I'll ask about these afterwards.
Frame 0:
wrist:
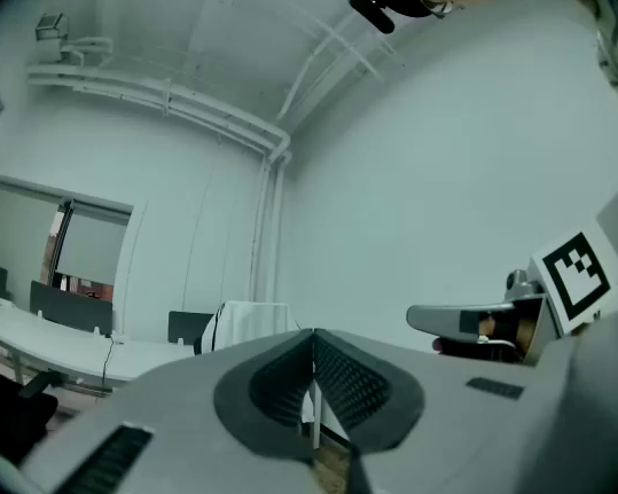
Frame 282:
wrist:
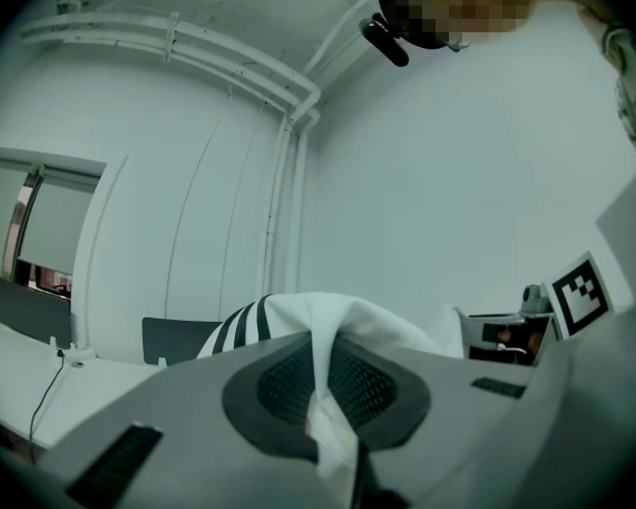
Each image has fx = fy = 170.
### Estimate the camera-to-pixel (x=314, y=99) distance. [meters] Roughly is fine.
about 1.1 m

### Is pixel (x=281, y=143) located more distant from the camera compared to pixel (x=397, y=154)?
yes

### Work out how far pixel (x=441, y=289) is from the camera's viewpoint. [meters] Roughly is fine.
about 0.7 m

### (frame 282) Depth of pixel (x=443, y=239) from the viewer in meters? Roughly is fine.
about 0.7 m

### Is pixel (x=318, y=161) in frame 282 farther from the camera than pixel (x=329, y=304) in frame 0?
yes

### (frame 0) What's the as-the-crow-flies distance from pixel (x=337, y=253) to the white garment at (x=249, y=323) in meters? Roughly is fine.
about 0.9 m

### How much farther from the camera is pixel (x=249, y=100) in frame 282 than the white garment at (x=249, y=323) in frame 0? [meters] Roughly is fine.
0.5 m

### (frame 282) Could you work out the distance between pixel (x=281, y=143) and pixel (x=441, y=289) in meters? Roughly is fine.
about 1.5 m

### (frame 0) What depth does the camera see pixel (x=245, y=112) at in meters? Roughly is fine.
about 1.4 m

